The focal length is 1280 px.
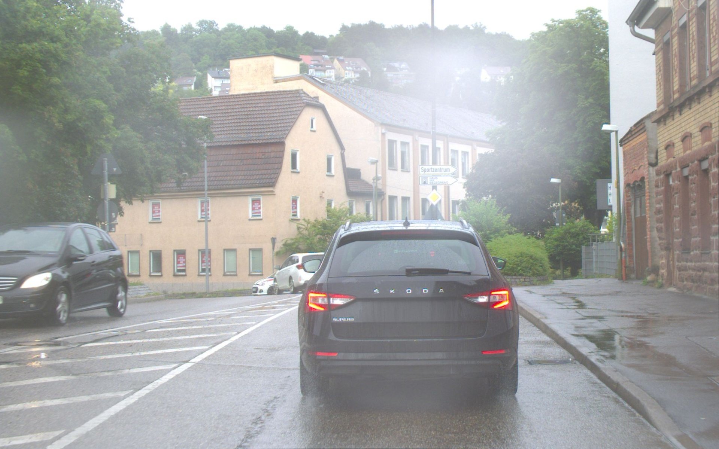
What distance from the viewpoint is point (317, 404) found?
9.80 m

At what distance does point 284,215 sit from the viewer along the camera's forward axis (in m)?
73.2

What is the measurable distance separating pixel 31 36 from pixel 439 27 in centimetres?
1872

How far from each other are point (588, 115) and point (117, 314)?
58.5 m

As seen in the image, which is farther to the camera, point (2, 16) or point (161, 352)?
point (2, 16)

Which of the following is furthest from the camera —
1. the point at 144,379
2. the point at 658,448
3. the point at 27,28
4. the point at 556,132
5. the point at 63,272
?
the point at 556,132

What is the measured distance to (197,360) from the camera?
45.1 feet

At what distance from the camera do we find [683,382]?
36.0 feet

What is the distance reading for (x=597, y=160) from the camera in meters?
74.7

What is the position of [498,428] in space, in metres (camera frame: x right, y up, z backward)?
(1.02, -1.49, -9.24)

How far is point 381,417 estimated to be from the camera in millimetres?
9407

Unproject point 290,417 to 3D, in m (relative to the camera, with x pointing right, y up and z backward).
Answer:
(-0.51, -1.48, -9.68)

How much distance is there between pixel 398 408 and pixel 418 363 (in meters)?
0.86

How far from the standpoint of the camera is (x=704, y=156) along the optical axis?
75.1 ft

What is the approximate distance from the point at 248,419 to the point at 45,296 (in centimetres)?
995

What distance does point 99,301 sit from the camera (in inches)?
781

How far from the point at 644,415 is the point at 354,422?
2.24 metres

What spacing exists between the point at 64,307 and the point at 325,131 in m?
58.3

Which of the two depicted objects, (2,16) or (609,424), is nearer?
(609,424)

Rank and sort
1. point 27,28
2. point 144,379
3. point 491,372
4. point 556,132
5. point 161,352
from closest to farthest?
point 491,372 < point 144,379 < point 161,352 < point 27,28 < point 556,132

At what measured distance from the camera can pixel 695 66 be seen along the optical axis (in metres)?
24.4

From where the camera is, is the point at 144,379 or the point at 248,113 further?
the point at 248,113

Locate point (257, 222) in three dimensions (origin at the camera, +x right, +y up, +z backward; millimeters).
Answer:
(-5764, -120, -74083)
